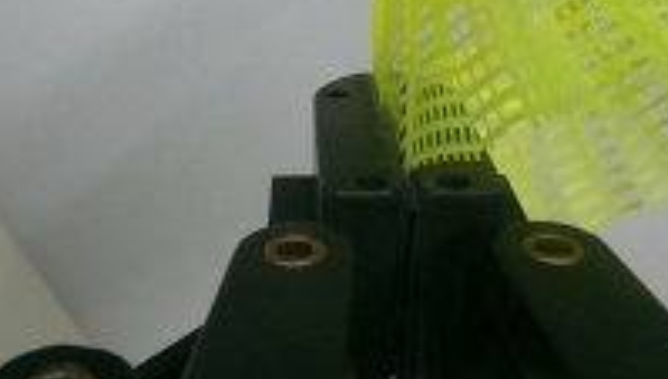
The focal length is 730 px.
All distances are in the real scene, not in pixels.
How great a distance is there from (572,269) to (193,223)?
0.573ft

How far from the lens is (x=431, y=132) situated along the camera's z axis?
0.315ft

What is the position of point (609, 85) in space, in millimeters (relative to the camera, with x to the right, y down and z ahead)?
(33, -13, 88)

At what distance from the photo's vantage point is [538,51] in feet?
0.291

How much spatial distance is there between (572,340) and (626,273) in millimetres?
14

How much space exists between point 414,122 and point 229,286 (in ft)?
0.120

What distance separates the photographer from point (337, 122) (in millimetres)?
103

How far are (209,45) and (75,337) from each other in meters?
0.106

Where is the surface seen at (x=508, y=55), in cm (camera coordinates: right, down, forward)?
(2.2, -1.7, 8.9)

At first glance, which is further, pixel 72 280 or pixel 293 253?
pixel 72 280

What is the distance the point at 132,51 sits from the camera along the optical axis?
248 mm

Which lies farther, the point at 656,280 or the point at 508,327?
the point at 656,280

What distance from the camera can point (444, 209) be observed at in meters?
0.084

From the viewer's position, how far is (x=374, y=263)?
87mm

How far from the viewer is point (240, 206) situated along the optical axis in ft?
0.781

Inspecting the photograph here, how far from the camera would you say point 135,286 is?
22.9cm

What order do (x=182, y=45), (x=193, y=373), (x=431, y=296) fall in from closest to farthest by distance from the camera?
1. (x=193, y=373)
2. (x=431, y=296)
3. (x=182, y=45)

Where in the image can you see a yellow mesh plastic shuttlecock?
[572,45]
